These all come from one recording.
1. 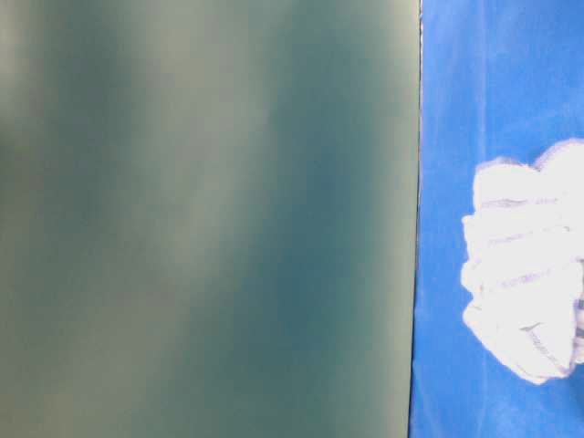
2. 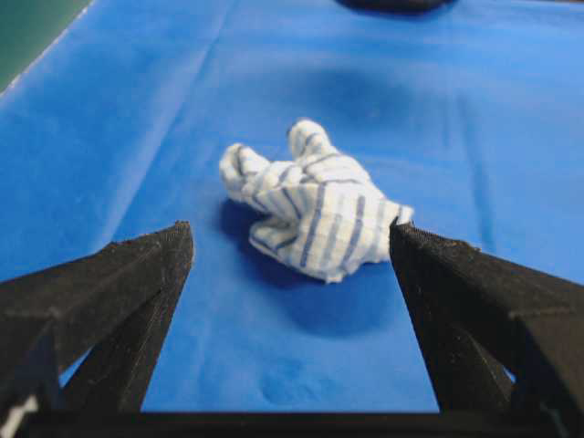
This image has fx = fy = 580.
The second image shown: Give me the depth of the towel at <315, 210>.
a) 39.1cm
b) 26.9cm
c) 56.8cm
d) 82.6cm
a
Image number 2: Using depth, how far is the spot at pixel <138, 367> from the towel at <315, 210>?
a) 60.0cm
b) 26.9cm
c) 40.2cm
b
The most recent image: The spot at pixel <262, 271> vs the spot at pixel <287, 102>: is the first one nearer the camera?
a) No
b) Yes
b
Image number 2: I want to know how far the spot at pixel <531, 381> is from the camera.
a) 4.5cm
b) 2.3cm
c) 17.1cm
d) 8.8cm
d
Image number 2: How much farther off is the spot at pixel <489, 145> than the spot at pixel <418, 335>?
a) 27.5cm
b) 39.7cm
b
